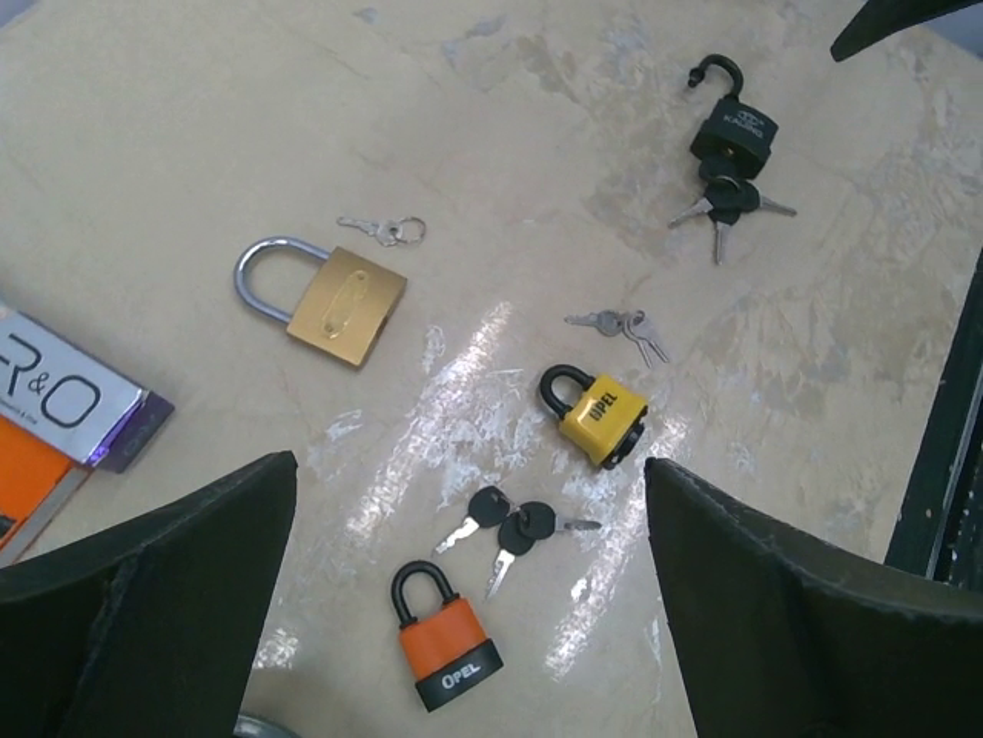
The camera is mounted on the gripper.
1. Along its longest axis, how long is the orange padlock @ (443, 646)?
around 7.2 cm
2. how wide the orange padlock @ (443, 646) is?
around 4.1 cm
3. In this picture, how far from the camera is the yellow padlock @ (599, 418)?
around 36.0 cm
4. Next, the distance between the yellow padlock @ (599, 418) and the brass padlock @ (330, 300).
around 17.9 cm
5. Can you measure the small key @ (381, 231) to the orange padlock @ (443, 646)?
around 26.1 cm
